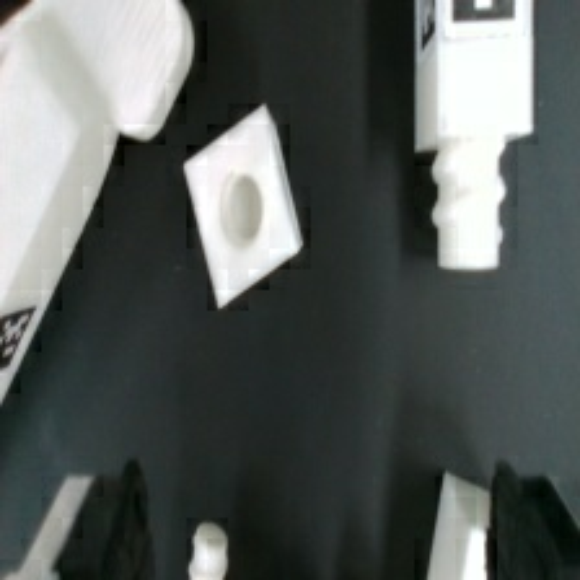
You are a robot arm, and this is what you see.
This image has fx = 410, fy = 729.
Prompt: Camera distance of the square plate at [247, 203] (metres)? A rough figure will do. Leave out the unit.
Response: 0.15

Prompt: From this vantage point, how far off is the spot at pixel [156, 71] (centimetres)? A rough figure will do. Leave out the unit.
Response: 15

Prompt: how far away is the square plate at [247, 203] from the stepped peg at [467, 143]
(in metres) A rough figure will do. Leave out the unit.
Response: 0.08

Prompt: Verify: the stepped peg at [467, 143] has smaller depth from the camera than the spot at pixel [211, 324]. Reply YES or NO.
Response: YES

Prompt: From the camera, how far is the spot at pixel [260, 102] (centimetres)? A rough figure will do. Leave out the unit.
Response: 17

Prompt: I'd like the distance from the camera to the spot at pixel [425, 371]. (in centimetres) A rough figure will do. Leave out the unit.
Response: 17

